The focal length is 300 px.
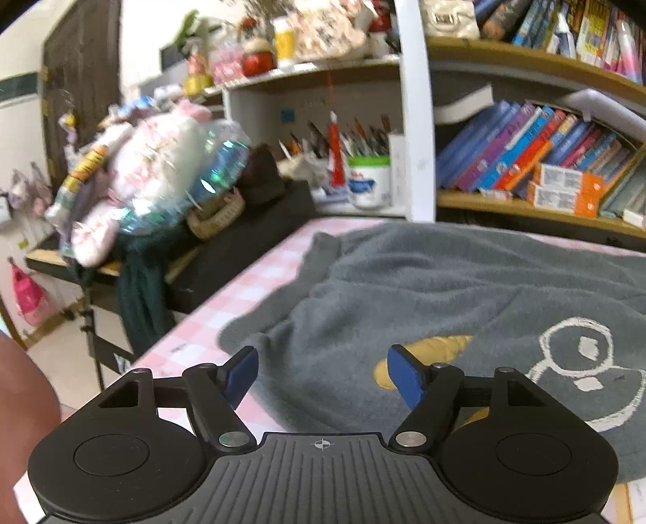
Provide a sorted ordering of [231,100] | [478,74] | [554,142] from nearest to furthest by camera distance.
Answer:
[554,142], [478,74], [231,100]

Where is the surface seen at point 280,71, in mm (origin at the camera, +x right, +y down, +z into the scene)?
(-86, -409, 492)

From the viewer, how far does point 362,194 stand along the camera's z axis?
0.547 meters

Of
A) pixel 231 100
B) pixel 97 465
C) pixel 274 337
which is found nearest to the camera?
pixel 97 465

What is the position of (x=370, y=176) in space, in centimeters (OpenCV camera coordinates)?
(8.5, -18.6, 52.7)

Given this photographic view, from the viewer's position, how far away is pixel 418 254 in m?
0.298

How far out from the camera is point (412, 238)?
31.0 centimetres

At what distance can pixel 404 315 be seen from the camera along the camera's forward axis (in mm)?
228

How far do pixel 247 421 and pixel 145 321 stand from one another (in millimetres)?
235

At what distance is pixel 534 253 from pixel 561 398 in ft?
0.730

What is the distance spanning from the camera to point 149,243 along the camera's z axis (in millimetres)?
303

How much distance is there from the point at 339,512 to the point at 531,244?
381 mm

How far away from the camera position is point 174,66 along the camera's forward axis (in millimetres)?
728

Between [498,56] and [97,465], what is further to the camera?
[498,56]

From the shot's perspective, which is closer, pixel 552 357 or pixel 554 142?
pixel 552 357

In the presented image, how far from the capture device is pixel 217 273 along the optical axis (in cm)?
34.0

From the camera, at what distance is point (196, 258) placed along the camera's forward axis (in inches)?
14.05

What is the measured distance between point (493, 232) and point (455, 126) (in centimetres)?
26.0

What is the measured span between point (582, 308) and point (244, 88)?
715mm

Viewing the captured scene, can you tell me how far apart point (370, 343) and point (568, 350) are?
0.494ft

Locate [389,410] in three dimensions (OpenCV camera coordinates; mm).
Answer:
(36, 72, 151)

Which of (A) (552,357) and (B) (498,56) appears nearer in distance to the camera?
(A) (552,357)

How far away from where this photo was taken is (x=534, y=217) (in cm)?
44.1
